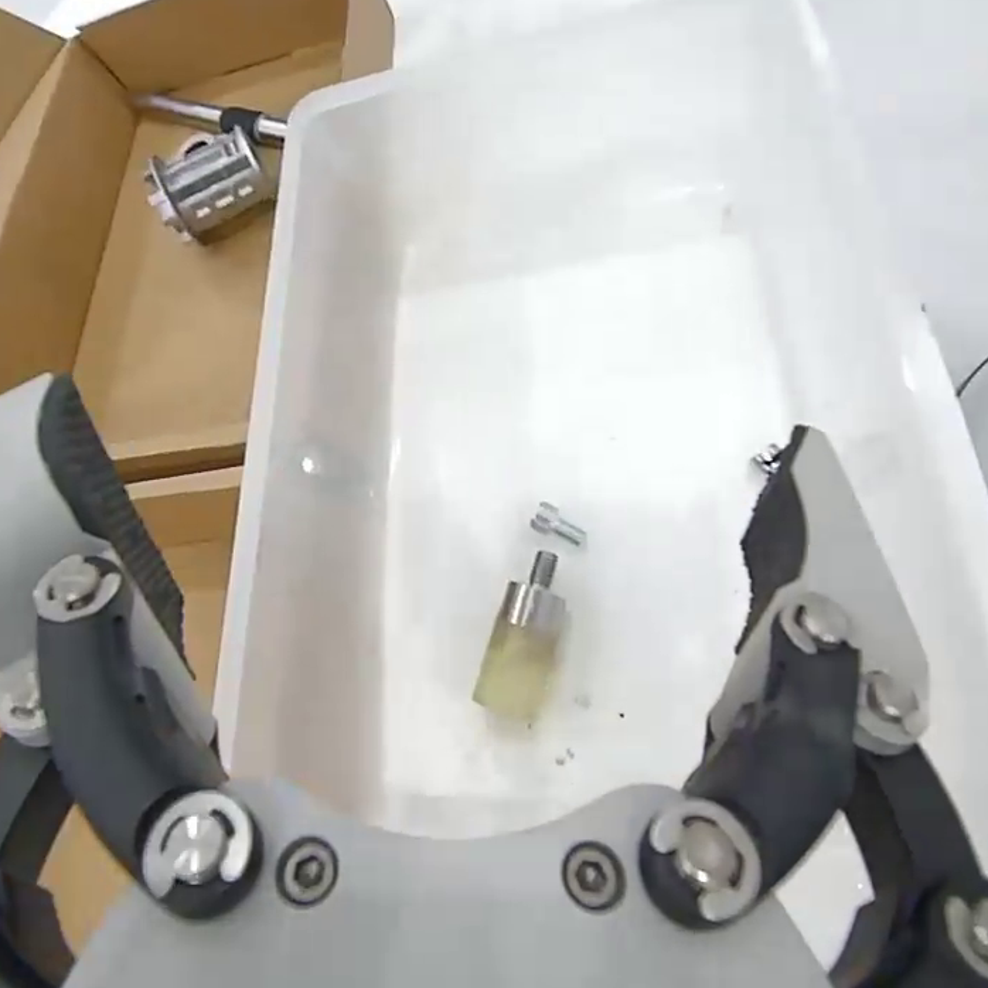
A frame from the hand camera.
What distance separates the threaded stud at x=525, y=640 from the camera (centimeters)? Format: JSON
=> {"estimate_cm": 24}
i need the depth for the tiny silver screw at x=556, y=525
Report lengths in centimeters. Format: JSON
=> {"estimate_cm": 27}
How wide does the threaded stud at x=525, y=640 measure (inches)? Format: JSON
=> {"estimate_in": 1}
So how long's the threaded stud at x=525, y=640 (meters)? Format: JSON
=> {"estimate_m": 0.06}
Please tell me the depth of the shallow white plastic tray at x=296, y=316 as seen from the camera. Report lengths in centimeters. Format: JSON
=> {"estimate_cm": 26}
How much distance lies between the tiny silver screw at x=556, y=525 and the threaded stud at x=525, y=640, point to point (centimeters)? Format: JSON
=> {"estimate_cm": 5}
